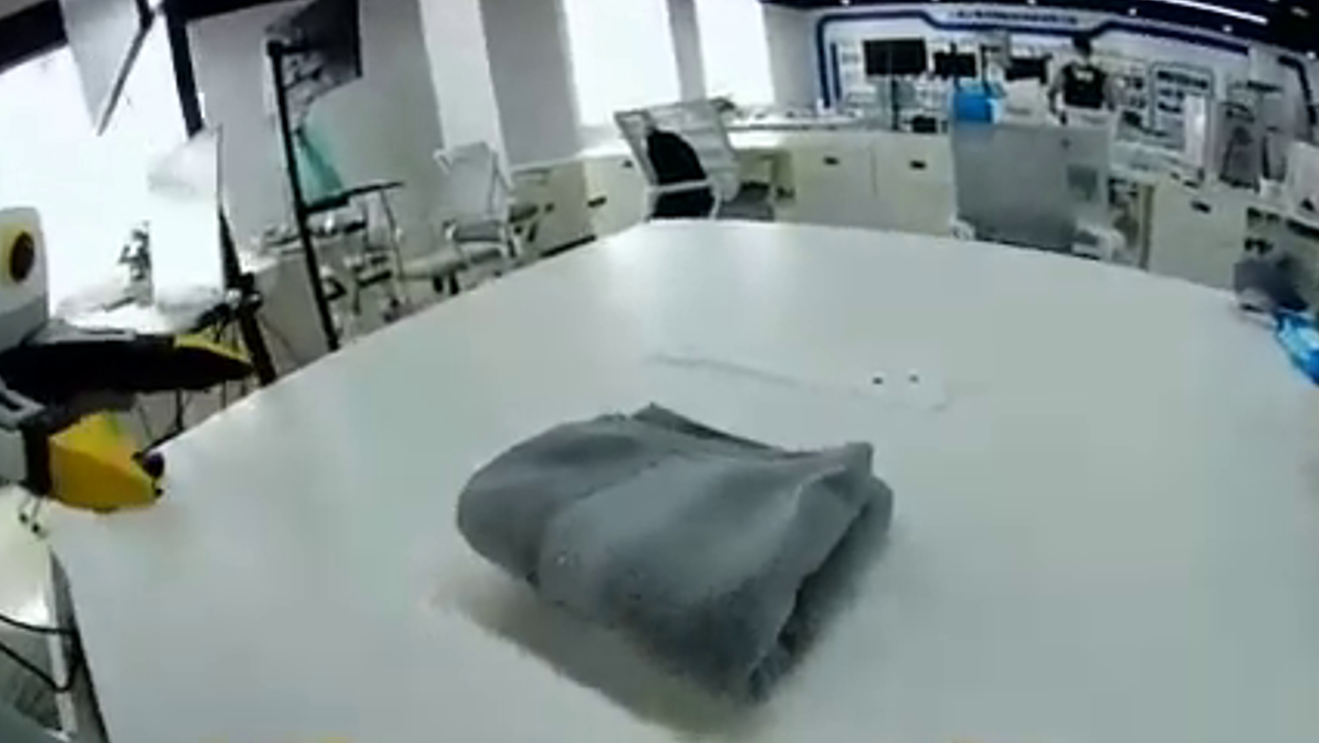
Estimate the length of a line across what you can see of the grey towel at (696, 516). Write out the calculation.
Real size: about 18.2 cm
Opposite edges: (548, 434), (835, 593)
Size in pixels = sqrt((835 - 548)^2 + (593 - 434)^2) = 328 px
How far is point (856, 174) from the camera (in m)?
2.503
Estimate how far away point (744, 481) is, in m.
0.328
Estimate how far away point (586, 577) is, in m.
0.299
